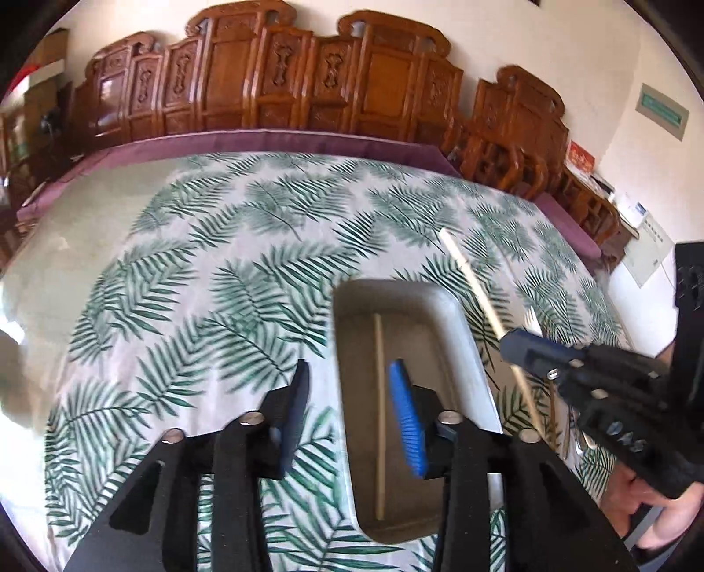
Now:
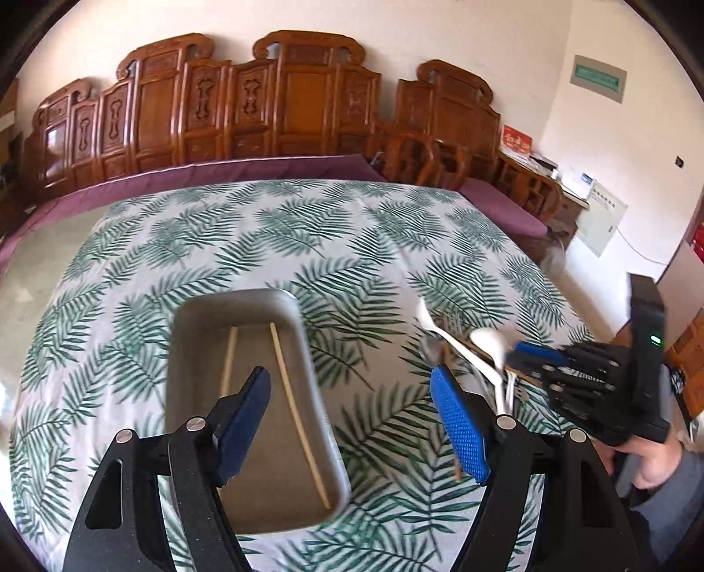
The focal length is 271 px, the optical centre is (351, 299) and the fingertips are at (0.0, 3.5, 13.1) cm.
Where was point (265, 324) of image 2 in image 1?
[402, 315]
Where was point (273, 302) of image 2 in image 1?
[428, 296]
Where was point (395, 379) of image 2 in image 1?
[514, 382]
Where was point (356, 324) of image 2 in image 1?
[482, 326]
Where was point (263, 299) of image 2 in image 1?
[417, 292]
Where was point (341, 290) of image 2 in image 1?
[466, 290]
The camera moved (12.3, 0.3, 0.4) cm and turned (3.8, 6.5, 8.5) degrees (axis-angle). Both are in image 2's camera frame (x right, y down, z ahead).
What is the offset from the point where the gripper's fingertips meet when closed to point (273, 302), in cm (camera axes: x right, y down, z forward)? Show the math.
In image 1: (428, 296)
Lens distortion: small
Corrected for the turn = (428, 296) rotated by (-3.8, -6.5, -8.5) degrees = (396, 305)
Shift in x = 396 - 273 = 123 px
Pixels from centre = 396 - 351 = 45 px
Depth = (focal length * move right - pixels from centre * move ahead) / shift = (271 * 12.3 - 45 * 0.4) / 123 = (3333.3 - 18) / 123 = 3315.3 / 123 = 27.0 cm
Right of the camera ~ -8.0 cm
Down from the camera ~ 0.3 cm
From the fingertips = (right, down, depth) - fingertips = (-8.0, 0.3, 27.0) - (0.0, 3.5, 13.1) = (-8.0, -3.2, 13.9) cm
Between the fingers? no
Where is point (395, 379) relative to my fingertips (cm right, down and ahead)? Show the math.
In image 1: (514, 382)
Lens distortion: too large to triangulate
Depth ~ 26.7 cm
Right of the camera ~ 4.5 cm
Down from the camera ~ 8.2 cm
From the fingertips = (right, down, depth) - fingertips = (4.5, 8.2, 26.7) - (0.0, 3.5, 13.1) = (4.5, 4.7, 13.6) cm
Between the fingers? no
